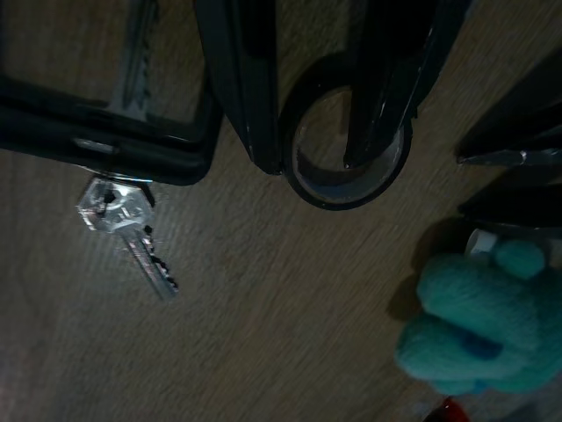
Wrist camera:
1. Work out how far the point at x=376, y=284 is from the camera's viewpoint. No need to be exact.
18 cm
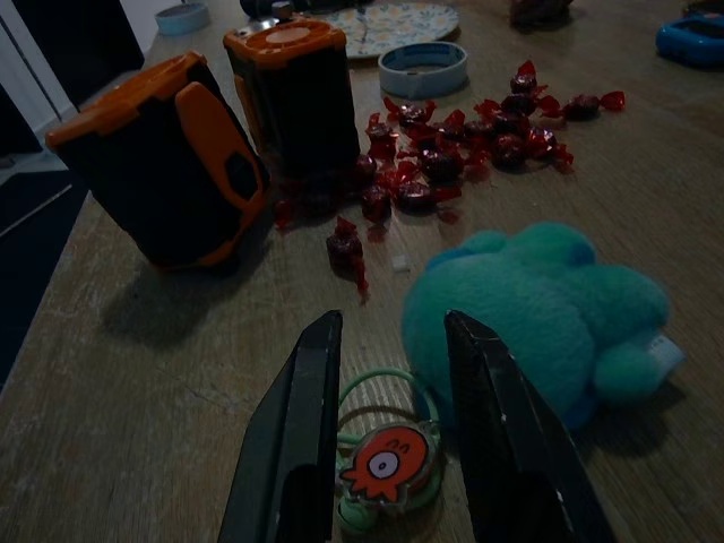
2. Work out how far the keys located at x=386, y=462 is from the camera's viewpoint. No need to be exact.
15 cm
